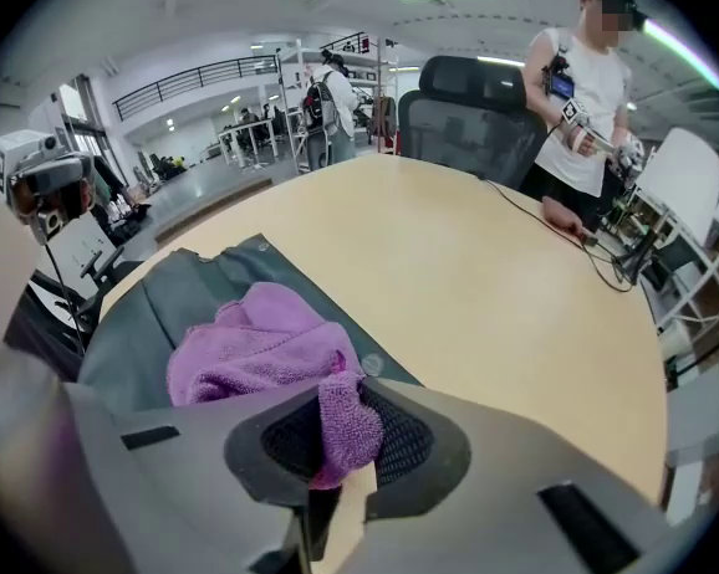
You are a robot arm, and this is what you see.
[request] Depth to the spot at (x=411, y=352), please.
[reply] 16.1 centimetres
[request] Which one's nearer, the spot at (x=307, y=155) or the spot at (x=414, y=298)?
[reply] the spot at (x=414, y=298)
[request] Calculate the distance from the spot at (x=307, y=155) to the spot at (x=495, y=396).
[reply] 217.5 centimetres
